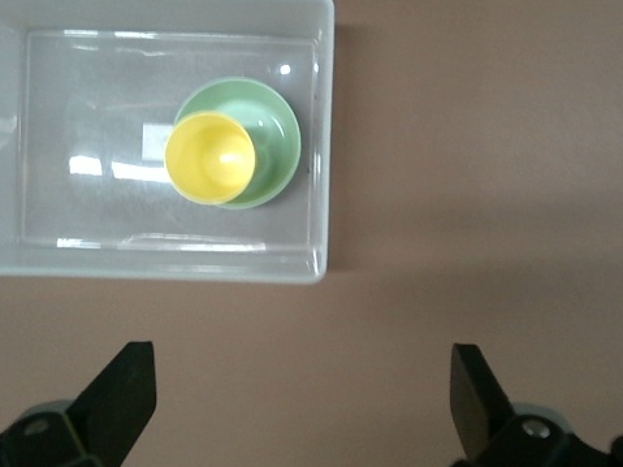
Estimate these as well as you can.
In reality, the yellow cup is three inches wide.
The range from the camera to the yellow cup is seventeen inches.
